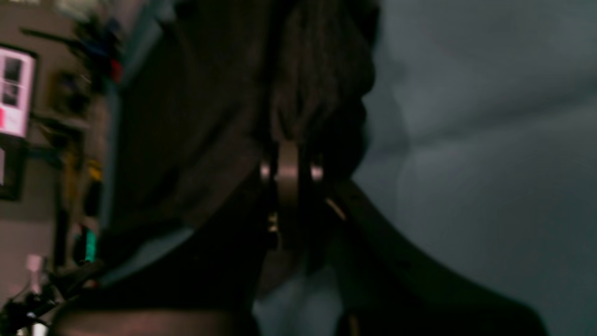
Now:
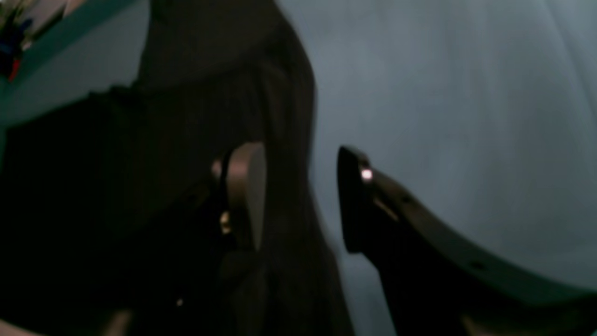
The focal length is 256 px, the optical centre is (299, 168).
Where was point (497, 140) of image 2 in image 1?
out of view
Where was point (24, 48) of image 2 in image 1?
[121, 50]
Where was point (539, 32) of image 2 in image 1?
out of view
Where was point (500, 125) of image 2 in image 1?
out of view
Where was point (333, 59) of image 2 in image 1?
out of view
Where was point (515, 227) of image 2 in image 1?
out of view
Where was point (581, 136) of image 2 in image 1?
out of view
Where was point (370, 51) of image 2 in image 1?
out of view
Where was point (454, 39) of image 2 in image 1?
out of view
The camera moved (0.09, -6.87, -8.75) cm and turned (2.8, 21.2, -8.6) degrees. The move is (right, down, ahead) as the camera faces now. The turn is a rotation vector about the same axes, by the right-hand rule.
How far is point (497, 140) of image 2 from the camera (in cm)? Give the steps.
Match in image 1: out of view, so can't triangulate
Estimated depth ≈ 19.7 cm
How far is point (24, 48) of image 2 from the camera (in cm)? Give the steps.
Match in image 1: (121, 50)
Lens distortion: too large to triangulate
Estimated depth ≈ 50.6 cm
